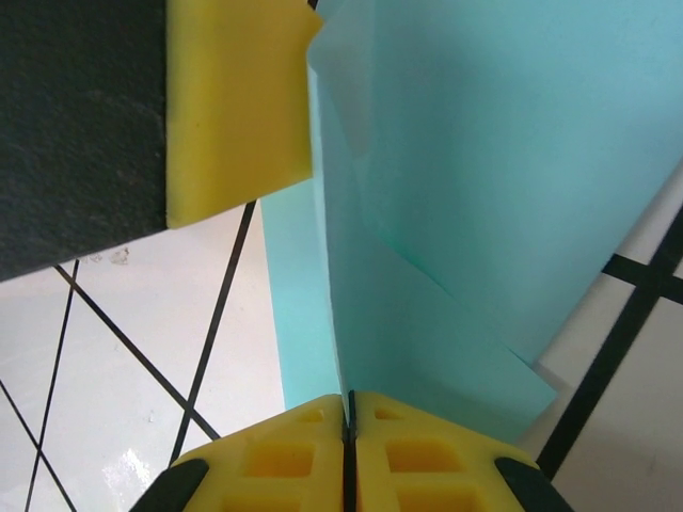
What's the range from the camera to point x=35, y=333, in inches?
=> roughly 8.9 in
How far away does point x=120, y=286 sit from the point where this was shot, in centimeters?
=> roughly 17.5 cm
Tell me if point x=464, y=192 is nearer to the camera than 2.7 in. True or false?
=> false
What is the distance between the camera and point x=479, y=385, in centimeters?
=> roughly 8.7 cm
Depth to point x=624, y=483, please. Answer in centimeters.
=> roughly 7.6 cm
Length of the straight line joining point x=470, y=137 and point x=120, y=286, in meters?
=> roughly 0.152 m
